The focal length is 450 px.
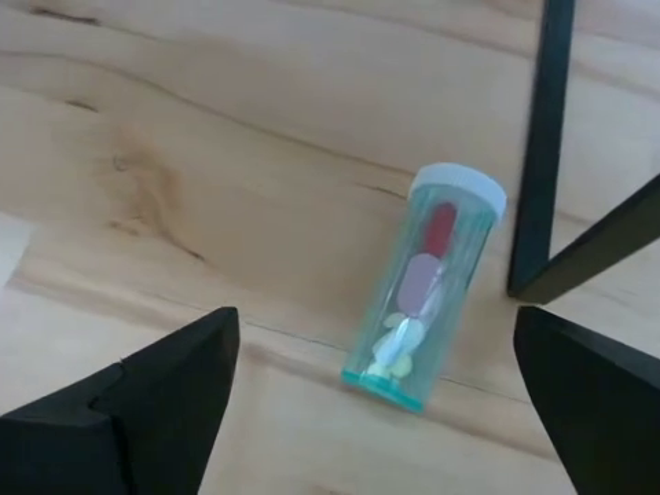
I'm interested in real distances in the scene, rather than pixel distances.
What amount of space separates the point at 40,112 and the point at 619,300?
0.20 metres

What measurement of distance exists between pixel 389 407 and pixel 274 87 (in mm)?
114

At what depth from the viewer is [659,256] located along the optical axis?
13.4cm

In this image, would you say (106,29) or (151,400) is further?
(106,29)

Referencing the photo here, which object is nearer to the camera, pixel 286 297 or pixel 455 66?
pixel 286 297

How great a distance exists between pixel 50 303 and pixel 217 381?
74mm

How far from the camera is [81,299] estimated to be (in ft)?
0.44

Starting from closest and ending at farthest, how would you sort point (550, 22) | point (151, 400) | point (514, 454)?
1. point (151, 400)
2. point (514, 454)
3. point (550, 22)

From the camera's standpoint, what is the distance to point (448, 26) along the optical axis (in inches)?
6.59

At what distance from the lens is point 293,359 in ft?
0.41

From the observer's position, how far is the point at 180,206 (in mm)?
143

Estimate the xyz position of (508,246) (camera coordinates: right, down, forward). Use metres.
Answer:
(0.055, 0.000, 0.136)

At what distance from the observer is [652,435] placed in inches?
2.54

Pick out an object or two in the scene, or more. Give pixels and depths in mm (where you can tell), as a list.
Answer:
- pale green bottle (422, 288)
- black shelf leg (539, 138): 149 mm

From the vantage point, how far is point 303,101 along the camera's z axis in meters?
0.16

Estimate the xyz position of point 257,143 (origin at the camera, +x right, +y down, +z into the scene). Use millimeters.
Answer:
(-24, -35, 151)

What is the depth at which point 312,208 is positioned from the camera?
0.14 m

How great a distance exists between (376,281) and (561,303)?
55mm
